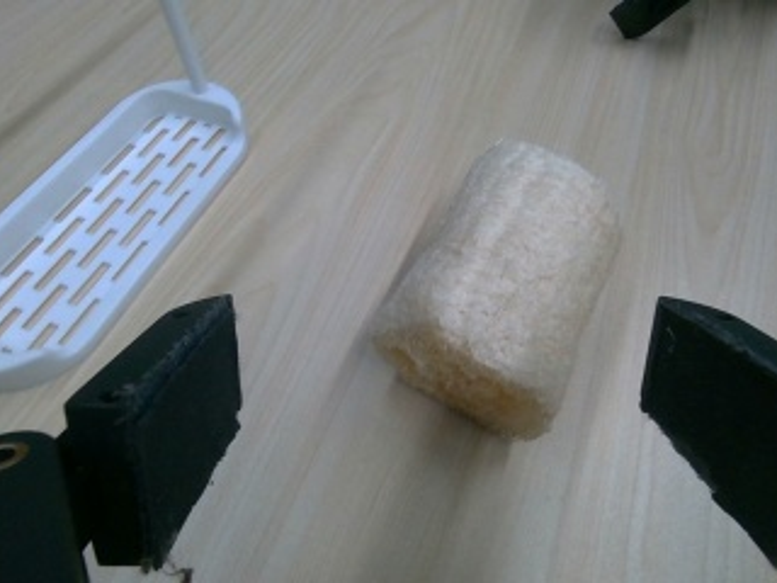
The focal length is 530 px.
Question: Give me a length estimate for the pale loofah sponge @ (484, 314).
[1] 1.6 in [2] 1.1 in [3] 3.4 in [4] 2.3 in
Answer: [3]

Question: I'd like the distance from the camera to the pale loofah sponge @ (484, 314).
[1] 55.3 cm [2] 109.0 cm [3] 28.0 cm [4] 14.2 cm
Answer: [4]

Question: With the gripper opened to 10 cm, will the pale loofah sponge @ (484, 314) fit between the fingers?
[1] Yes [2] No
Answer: [1]

